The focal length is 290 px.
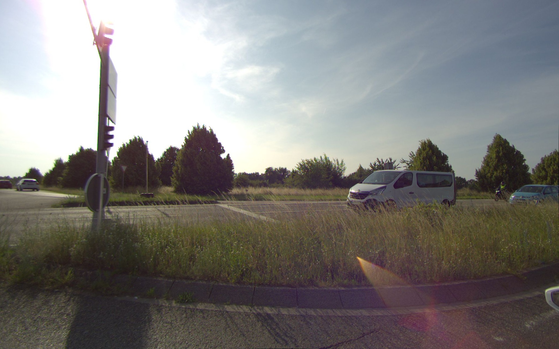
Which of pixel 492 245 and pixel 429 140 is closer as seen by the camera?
pixel 492 245

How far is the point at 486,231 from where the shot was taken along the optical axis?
6413mm

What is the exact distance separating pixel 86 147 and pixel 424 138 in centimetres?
5501

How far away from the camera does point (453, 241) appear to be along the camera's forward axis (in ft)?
17.5

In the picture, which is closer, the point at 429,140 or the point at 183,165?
the point at 183,165

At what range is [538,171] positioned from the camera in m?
52.6

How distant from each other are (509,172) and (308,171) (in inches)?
1241

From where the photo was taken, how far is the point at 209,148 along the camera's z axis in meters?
31.5

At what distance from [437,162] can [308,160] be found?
18.5 meters

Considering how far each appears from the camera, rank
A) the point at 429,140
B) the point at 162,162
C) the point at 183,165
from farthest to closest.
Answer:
the point at 162,162, the point at 429,140, the point at 183,165

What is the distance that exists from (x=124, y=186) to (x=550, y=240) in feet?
140

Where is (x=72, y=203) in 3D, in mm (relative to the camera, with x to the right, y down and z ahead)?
(-8844, 1094, 12097)

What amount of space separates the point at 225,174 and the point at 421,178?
23.2 m

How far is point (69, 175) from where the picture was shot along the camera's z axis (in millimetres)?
47452

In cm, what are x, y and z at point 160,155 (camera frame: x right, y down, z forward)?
(-2354, -391, 5553)

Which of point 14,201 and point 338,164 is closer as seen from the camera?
point 14,201

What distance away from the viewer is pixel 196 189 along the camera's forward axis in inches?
1213

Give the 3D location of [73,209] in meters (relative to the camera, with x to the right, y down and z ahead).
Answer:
(-7.66, 1.16, 10.57)

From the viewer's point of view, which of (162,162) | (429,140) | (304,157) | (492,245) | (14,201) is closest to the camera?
(492,245)

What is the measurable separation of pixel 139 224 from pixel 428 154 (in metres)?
41.2

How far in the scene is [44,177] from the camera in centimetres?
5754

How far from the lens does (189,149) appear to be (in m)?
30.2

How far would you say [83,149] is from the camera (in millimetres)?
49337
